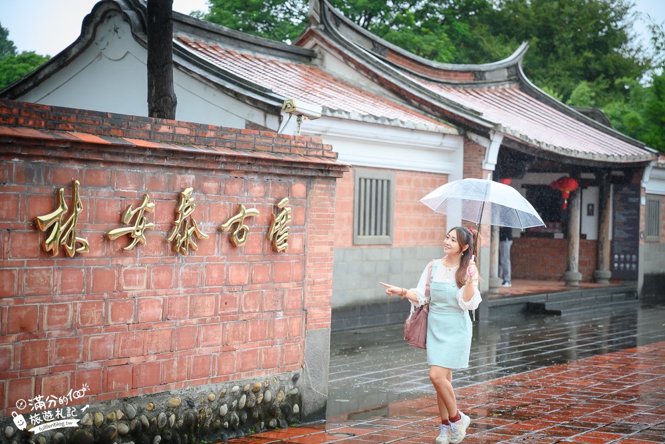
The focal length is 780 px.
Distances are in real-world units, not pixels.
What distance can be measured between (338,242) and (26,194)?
6.97m

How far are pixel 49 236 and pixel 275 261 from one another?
192 cm

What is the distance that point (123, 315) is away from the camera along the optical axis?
511 centimetres

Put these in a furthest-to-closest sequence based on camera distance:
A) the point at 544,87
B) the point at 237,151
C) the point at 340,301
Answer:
the point at 544,87
the point at 340,301
the point at 237,151

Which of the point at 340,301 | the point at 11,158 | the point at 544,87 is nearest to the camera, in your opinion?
the point at 11,158

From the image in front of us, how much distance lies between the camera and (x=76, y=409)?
4855mm

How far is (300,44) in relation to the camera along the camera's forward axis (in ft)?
46.3

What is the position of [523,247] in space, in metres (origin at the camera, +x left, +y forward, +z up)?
(-4.44, 18.20, -0.60)

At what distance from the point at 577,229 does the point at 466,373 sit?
8.95m

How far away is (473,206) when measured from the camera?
20.9ft

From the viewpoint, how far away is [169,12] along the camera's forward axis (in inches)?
285

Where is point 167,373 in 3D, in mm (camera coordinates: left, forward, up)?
(1133, 5398, -1043)

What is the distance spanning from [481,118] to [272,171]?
23.0 ft

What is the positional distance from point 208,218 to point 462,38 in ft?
86.1

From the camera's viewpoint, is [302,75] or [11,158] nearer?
[11,158]

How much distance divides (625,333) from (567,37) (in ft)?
70.1

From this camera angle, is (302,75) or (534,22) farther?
(534,22)

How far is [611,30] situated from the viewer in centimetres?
3188

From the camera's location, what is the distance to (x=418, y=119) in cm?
1225

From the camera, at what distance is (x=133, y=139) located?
5.14 m

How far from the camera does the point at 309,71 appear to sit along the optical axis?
13281 mm

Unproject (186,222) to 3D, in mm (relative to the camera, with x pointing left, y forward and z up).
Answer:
(1010, 5430, 0)
